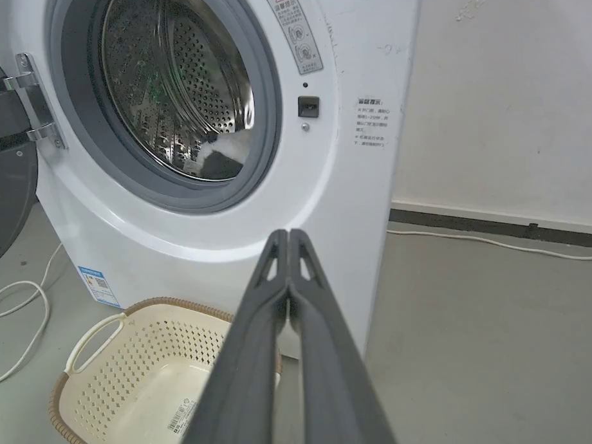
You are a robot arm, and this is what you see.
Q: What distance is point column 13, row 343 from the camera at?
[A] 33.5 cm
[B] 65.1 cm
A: [B] 65.1 cm
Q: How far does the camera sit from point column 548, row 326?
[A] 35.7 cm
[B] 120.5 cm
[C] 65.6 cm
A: [C] 65.6 cm
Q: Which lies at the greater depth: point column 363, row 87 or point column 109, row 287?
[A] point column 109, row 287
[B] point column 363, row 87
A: [A] point column 109, row 287
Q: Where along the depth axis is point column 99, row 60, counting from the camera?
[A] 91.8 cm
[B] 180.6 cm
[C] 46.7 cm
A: [C] 46.7 cm
